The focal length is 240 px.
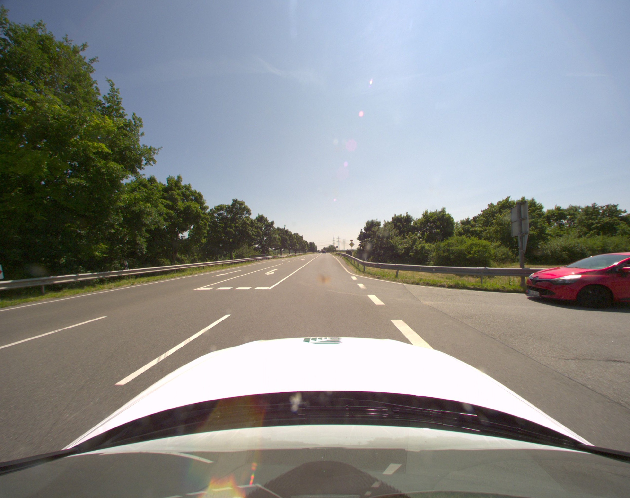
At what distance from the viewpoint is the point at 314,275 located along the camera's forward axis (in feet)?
48.6

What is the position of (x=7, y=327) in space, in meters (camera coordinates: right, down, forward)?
(-6.83, 1.73, 5.17)

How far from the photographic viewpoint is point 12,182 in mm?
10933

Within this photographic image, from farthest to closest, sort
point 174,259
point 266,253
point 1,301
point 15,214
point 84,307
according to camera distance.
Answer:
point 266,253, point 174,259, point 15,214, point 1,301, point 84,307

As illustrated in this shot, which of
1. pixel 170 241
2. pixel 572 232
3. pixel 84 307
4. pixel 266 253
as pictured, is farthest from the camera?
pixel 266 253

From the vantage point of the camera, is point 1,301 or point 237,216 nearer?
point 1,301

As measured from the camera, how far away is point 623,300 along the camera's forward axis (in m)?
5.85

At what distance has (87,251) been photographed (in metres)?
12.9

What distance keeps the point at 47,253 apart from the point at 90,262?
3.18 m

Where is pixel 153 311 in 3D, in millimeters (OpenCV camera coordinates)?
(-4319, 1640, 6141)

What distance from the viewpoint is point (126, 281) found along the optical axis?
12661 mm

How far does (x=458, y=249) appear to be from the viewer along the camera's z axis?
27167 mm

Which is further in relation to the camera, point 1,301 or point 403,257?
point 403,257

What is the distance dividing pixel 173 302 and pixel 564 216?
6423 cm

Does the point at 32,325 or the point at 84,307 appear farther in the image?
the point at 84,307

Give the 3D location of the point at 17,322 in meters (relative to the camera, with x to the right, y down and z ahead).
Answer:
(-7.00, 1.71, 5.47)

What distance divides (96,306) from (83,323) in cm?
220

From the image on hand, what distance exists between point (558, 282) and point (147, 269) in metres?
22.4

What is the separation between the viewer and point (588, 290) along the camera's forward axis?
600 centimetres

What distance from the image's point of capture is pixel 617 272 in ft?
19.5

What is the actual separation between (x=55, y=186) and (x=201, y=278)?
755 centimetres

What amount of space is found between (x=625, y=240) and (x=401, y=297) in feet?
136

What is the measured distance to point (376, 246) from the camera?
125 ft
